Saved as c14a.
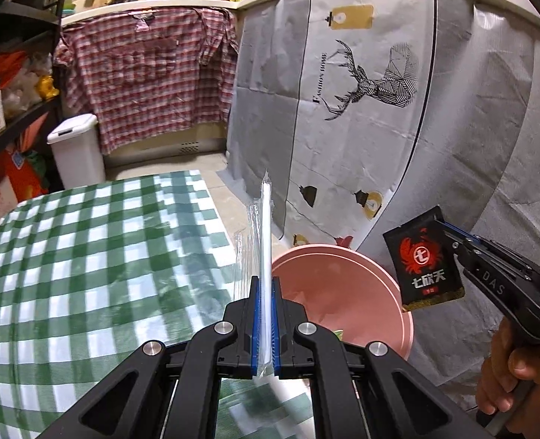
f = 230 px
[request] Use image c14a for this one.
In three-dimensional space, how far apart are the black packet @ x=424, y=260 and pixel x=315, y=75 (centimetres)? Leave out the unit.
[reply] 46.5
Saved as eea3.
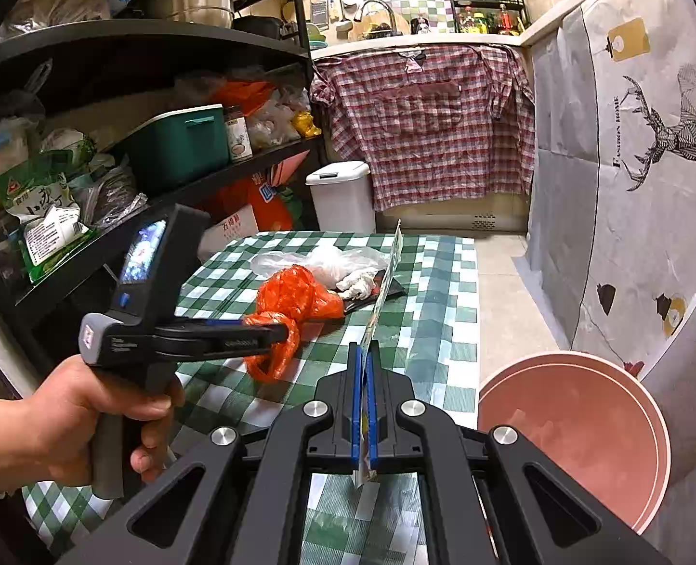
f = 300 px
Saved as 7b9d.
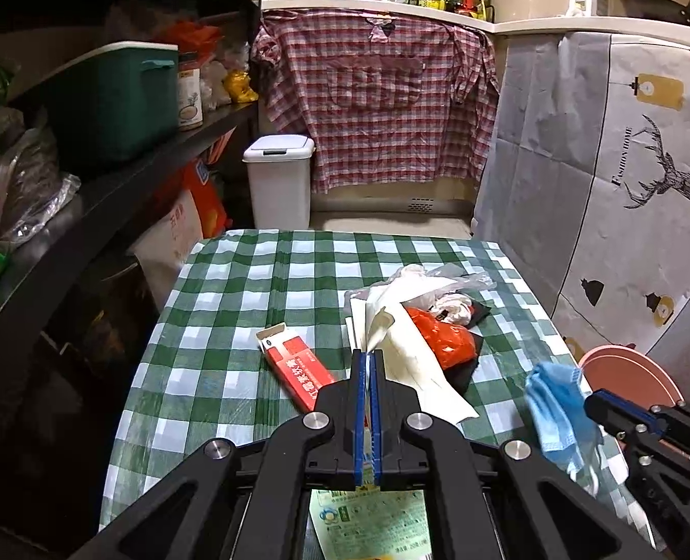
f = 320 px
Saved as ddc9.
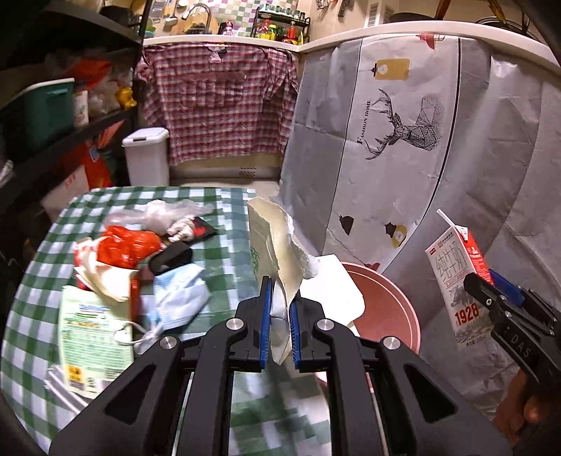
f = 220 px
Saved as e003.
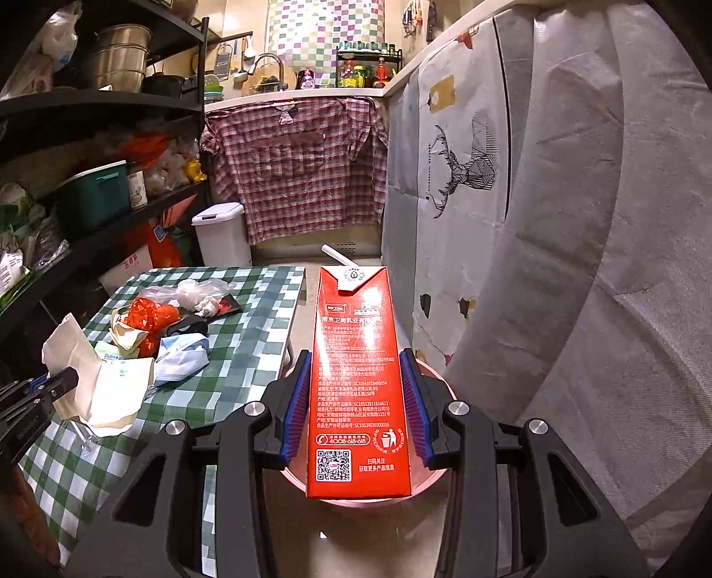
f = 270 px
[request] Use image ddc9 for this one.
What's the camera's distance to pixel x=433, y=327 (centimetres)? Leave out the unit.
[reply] 32.6
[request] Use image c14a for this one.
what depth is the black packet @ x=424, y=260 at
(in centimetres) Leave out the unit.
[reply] 17.7
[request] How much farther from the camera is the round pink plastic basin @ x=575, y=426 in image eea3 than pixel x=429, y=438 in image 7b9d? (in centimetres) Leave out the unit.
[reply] 20.1
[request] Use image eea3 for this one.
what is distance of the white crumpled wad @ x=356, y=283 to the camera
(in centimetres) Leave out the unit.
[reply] 35.5
